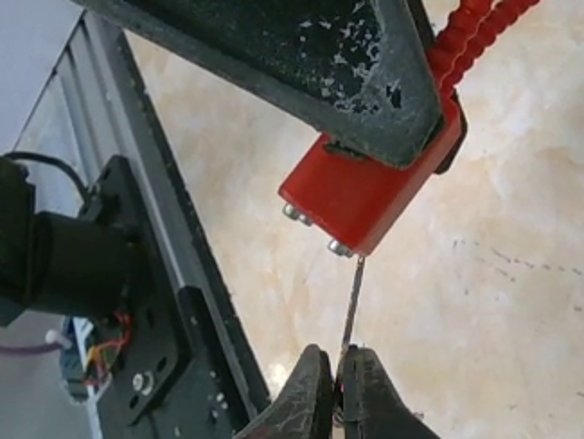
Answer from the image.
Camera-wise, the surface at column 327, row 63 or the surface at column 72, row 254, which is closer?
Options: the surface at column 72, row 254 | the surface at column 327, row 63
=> the surface at column 327, row 63
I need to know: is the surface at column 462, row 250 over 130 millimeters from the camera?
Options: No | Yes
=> Yes
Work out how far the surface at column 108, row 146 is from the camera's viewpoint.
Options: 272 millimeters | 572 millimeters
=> 572 millimeters
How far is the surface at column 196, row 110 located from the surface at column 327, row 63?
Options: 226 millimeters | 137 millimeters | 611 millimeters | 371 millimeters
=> 371 millimeters
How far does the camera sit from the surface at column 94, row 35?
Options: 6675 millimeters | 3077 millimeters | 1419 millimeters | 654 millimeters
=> 654 millimeters
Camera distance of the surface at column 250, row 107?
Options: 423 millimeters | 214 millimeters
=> 423 millimeters
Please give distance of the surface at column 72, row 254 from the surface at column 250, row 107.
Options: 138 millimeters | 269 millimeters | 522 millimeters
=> 138 millimeters
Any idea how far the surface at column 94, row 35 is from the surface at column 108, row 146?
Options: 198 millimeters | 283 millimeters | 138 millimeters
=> 138 millimeters
